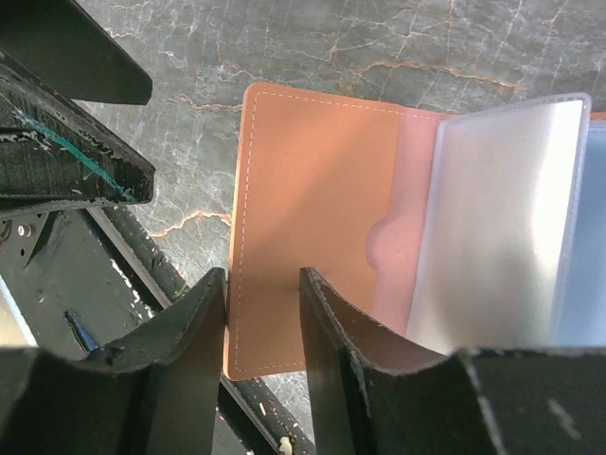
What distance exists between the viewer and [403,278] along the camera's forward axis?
6.58 inches

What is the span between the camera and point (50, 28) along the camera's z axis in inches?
6.06

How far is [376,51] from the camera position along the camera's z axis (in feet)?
0.596

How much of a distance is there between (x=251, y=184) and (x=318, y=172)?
2.5cm

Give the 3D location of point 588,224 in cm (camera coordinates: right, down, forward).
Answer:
(8.8, -0.1, 13.4)

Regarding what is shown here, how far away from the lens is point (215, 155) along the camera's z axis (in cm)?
22.5

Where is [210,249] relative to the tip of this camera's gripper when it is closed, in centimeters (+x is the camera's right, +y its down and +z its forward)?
(-3.7, -0.5, 7.8)

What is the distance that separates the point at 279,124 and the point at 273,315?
0.220 feet

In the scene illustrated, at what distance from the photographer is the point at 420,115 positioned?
16.0 cm

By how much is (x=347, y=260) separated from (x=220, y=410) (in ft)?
0.422

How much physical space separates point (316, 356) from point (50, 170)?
0.086 metres

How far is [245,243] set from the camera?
141mm

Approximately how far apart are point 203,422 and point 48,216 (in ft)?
0.884

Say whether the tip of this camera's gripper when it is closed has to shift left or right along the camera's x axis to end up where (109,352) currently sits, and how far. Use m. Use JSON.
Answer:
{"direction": "left", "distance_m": 0.020}

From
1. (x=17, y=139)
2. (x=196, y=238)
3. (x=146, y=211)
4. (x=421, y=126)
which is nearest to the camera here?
(x=17, y=139)

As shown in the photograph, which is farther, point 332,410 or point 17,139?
point 17,139

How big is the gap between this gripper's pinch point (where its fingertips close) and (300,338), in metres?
0.029

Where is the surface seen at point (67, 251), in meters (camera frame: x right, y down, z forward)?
(-0.175, 0.018, 0.288)

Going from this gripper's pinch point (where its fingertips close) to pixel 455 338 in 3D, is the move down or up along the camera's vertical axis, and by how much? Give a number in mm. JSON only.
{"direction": "down", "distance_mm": 20}

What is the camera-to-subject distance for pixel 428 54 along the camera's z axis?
172 millimetres

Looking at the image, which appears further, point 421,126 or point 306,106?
point 421,126

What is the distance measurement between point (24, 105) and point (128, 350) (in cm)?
6.8

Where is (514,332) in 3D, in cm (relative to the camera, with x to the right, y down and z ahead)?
(5.9, 2.9, 11.9)

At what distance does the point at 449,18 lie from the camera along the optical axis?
0.168 meters

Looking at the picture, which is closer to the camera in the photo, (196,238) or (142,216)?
(196,238)

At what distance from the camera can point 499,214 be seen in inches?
4.98

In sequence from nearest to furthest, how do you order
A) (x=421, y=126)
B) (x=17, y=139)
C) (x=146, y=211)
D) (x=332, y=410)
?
(x=332, y=410) < (x=17, y=139) < (x=421, y=126) < (x=146, y=211)
